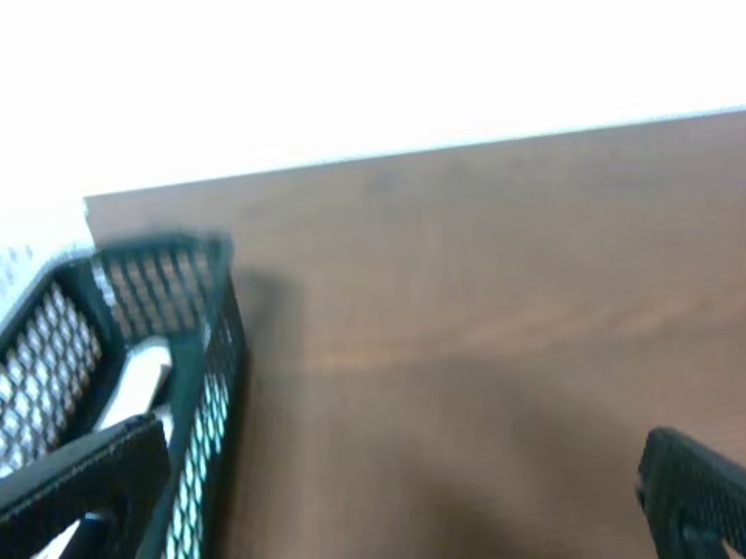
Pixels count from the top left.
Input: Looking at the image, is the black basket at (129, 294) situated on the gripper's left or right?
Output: left
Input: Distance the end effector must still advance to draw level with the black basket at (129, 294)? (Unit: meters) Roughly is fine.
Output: 0.25
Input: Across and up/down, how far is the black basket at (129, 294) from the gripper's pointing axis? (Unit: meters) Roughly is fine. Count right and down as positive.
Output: -0.19, 0.09
